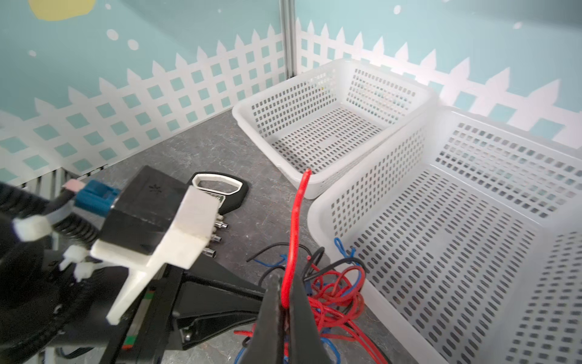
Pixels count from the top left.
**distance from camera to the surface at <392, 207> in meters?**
roughly 0.358m

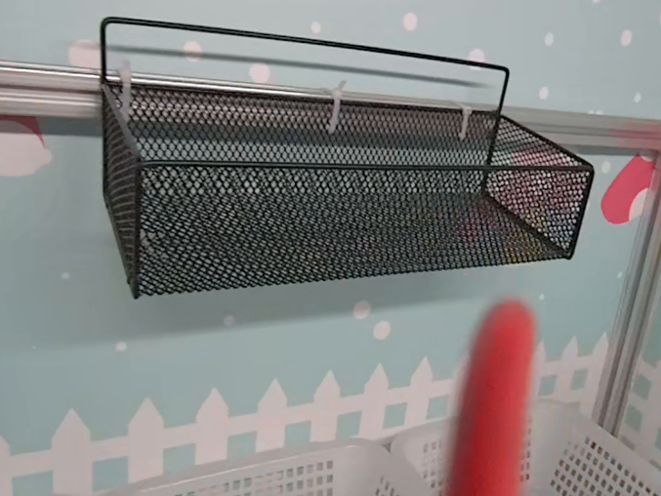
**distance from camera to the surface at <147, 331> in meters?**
roughly 0.623m

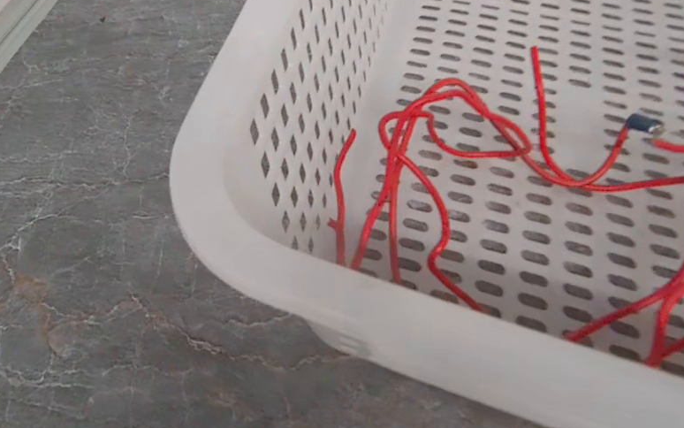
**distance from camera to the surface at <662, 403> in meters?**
roughly 0.130m

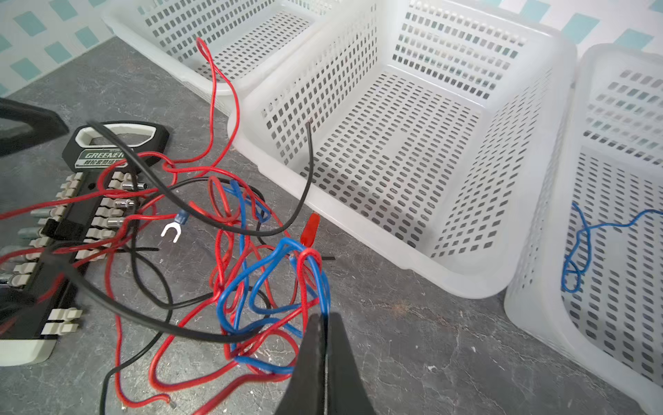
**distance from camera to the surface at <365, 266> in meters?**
roughly 0.265m

